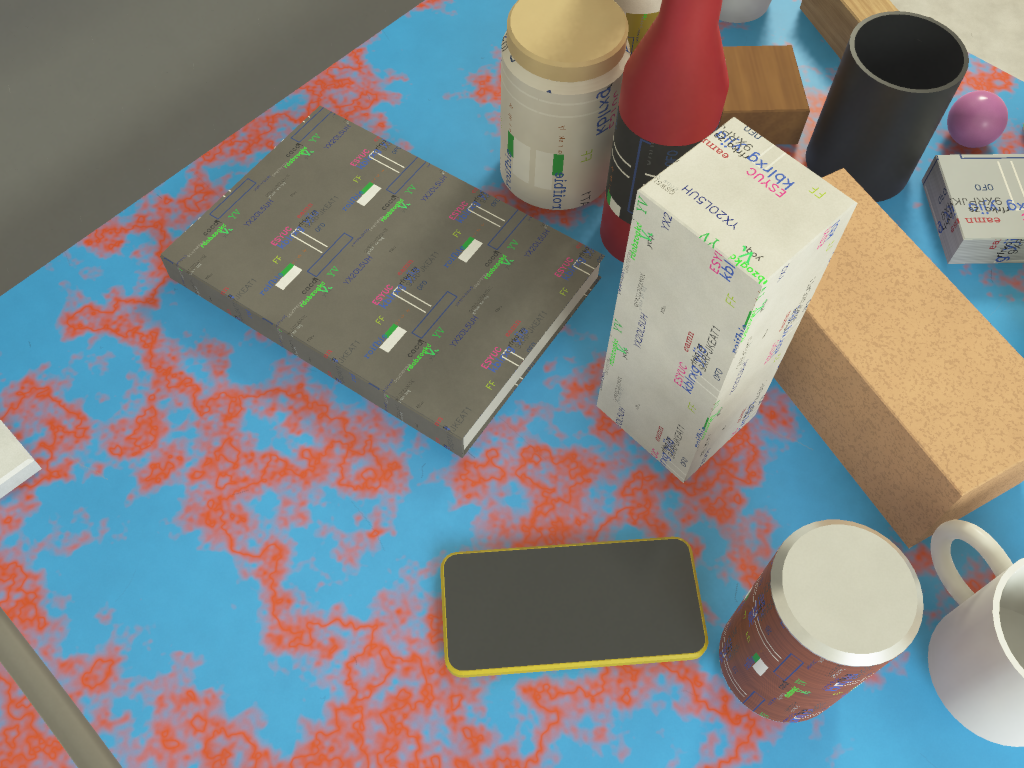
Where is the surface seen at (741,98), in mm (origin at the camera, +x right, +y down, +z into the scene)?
(162, -201, 698)

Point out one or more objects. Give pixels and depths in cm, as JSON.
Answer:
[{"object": "ball", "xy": [977, 119], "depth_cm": 69.5}]

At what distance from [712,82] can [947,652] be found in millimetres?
325

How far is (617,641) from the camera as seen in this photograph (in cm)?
52.9

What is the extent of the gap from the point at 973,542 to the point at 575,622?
0.207m

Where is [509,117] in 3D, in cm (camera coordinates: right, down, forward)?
(-0.2, -17.0, 63.3)

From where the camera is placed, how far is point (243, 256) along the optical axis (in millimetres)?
633

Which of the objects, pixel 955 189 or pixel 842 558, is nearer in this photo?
pixel 842 558

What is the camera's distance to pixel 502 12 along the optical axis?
79.0cm

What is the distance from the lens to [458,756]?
0.506 meters

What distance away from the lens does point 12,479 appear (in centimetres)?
56.8

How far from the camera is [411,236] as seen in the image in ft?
2.113

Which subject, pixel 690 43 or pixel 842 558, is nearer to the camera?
pixel 842 558

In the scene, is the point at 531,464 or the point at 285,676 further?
the point at 531,464

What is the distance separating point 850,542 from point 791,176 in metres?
0.165

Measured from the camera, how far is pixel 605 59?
580 millimetres

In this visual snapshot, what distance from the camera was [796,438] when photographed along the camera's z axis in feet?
1.975

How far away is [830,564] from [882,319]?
18.1 cm
